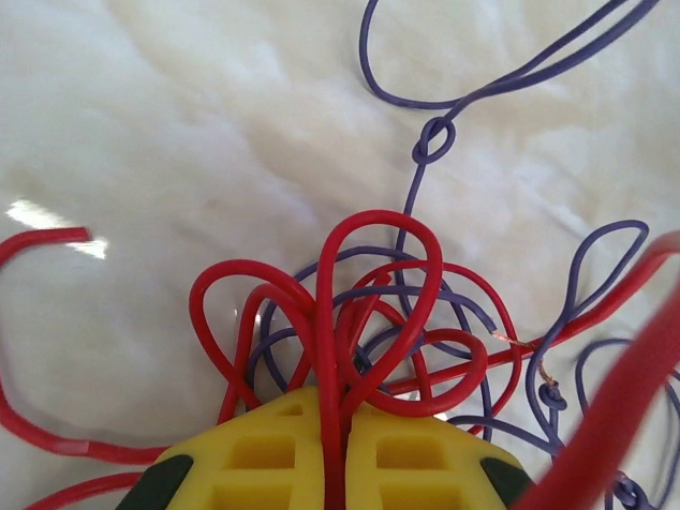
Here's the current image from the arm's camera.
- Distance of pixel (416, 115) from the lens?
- 4.4 inches
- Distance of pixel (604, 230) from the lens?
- 5.2 inches
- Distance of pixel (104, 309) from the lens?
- 3.4 inches
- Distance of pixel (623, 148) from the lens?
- 5.3 inches
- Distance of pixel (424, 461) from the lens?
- 2.8 inches
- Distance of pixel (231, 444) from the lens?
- 2.6 inches
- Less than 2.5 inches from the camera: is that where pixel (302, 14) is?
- No
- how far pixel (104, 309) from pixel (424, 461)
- 2.7 inches
